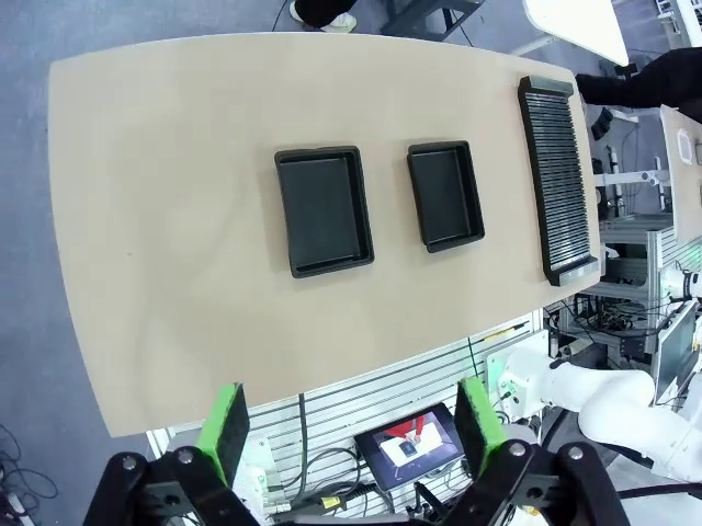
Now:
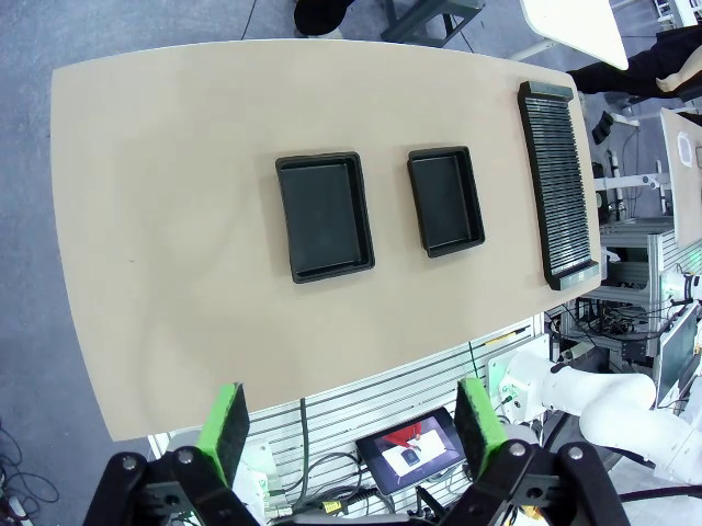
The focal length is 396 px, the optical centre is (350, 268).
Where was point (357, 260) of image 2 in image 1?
[356, 255]
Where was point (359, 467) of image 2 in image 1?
[357, 462]
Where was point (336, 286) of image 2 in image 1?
[335, 281]
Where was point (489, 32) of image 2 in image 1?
[489, 27]
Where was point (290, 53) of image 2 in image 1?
[289, 46]
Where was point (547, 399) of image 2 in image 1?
[546, 395]
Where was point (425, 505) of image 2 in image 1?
[423, 501]
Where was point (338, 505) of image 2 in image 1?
[337, 501]
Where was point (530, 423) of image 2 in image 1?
[529, 419]
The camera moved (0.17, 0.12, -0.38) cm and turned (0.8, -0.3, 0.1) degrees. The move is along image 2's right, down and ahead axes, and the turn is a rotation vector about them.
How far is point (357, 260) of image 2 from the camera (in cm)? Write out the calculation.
Match in image 1: (356, 255)
Lens distortion: small
With the camera's turn undone = (356, 255) rotated by (-0.8, 0.3, -0.1) degrees = (358, 261)
Parallax in x = 358 - 357 = 1 px, too small to triangulate
Depth by eye: about 65.4 cm
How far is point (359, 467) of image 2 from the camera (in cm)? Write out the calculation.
Match in image 1: (357, 462)
Lens distortion: too large to triangulate
Depth by eye: about 84.4 cm
